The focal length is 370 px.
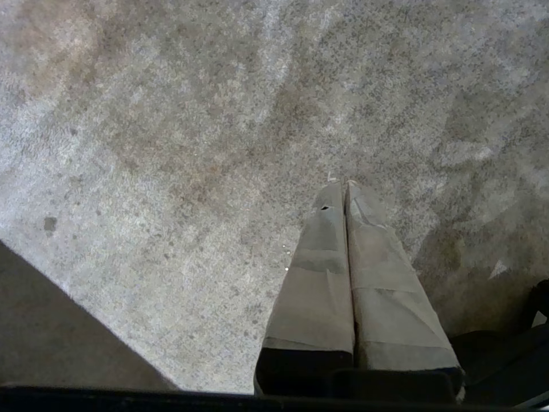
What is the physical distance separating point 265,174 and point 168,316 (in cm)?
25.6

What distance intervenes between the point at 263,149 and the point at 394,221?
19.9cm

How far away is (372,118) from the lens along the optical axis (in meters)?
0.464

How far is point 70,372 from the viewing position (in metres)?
0.591

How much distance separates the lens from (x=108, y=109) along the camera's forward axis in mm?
499

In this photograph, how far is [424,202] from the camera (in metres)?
0.478

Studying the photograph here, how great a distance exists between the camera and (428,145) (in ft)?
1.517

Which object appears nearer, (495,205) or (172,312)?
(495,205)

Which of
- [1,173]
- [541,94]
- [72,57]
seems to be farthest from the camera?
[1,173]

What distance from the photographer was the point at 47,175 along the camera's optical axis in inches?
20.85

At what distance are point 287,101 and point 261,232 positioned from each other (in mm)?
177

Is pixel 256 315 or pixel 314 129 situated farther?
pixel 256 315

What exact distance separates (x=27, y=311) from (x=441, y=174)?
2.055 ft

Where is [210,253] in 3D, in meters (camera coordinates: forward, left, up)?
(0.525, 0.089, -0.067)

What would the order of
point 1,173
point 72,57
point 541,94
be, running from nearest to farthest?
1. point 541,94
2. point 72,57
3. point 1,173

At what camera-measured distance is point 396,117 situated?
0.460 meters

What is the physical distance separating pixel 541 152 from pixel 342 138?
0.257 metres

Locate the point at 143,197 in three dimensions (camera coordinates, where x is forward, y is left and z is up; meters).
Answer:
(0.519, 0.176, 0.011)

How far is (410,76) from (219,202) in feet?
0.969

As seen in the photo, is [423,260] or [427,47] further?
[423,260]

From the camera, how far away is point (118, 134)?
505 mm

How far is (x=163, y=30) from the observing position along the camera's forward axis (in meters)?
0.471

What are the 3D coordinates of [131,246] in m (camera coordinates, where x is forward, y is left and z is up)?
(0.536, 0.200, -0.057)
